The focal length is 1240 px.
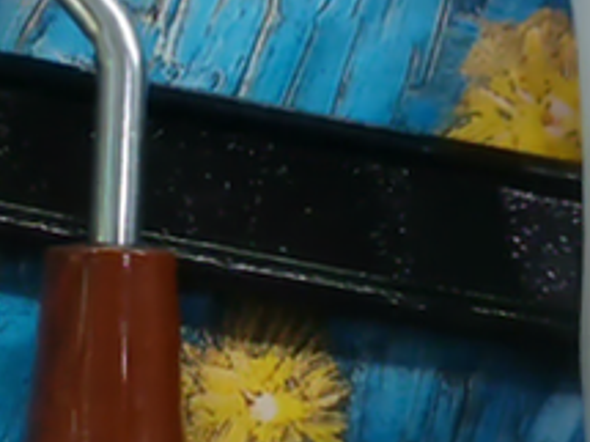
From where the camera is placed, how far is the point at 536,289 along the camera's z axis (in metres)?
0.317

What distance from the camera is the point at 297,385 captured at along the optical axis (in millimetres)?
307

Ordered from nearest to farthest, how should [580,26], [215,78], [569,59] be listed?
[580,26]
[215,78]
[569,59]

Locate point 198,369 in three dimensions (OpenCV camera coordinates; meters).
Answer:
(-0.024, 0.037, 0.304)

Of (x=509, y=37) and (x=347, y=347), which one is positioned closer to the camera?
(x=347, y=347)

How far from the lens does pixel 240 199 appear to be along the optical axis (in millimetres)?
304

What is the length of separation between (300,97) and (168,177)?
4.7 cm

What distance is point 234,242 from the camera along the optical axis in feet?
0.988

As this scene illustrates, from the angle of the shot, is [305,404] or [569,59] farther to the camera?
[569,59]

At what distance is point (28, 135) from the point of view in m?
0.295

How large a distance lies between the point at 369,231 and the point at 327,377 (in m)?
0.037

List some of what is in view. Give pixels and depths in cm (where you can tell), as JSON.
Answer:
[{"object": "dark red sleeve", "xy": [105, 418]}, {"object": "black-and-silver clamp", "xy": [196, 144], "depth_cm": 30.5}]

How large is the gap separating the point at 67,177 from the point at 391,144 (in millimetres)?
80

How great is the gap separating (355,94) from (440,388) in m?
0.080

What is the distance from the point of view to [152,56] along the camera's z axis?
1.060 ft

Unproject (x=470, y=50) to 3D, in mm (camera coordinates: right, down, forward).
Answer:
(47, -45, 343)

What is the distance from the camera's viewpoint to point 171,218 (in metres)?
0.300

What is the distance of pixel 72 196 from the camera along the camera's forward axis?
29.4cm
